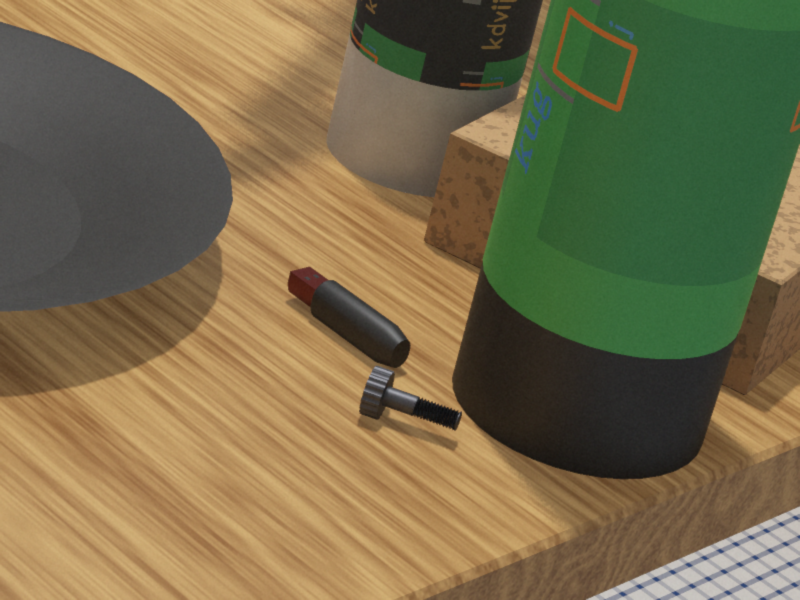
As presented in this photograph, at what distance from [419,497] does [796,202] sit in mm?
192

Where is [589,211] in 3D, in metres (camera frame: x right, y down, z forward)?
(0.051, -0.024, 0.676)

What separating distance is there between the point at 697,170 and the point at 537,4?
0.179m

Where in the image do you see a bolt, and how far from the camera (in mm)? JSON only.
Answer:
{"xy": [402, 401], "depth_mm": 707}

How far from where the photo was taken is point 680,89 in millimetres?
654

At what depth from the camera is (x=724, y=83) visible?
0.653m

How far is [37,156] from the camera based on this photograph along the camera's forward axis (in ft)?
2.619

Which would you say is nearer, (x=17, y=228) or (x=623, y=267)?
(x=623, y=267)

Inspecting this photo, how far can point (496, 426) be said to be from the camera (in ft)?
2.346

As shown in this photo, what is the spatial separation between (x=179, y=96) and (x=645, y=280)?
0.246 meters

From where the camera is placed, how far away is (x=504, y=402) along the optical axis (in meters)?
0.711

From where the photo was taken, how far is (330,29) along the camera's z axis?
37.49 inches

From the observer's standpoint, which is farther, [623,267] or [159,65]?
[159,65]

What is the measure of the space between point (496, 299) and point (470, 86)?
0.138 meters

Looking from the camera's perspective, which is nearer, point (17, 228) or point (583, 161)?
point (583, 161)

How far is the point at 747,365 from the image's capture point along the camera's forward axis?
766mm

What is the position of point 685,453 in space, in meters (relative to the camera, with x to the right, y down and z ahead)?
(0.081, 0.044, 0.722)

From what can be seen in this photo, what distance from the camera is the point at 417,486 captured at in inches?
27.02
